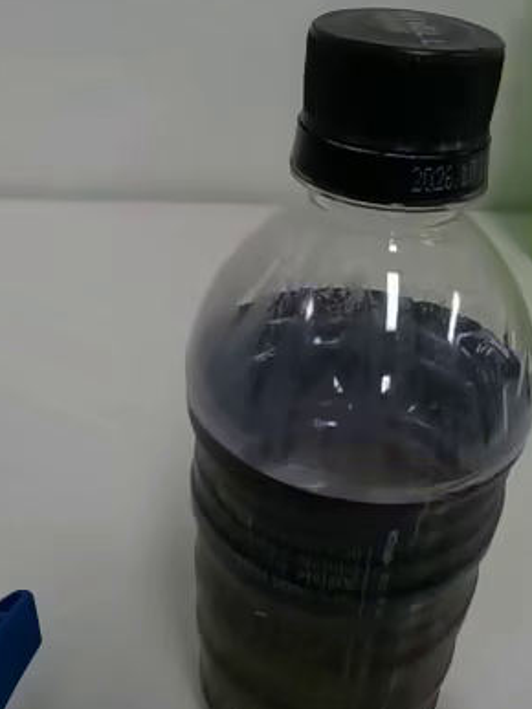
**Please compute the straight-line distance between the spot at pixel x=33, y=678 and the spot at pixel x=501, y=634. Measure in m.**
Around 0.143 meters, point to point.

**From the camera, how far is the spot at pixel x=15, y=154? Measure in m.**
0.476 meters or so.

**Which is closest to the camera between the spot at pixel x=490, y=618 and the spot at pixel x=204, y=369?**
The spot at pixel x=204, y=369 is nearer.

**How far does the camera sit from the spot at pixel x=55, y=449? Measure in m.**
Looks like 0.292 meters.

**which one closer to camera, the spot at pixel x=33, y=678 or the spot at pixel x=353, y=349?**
It's the spot at pixel x=353, y=349.

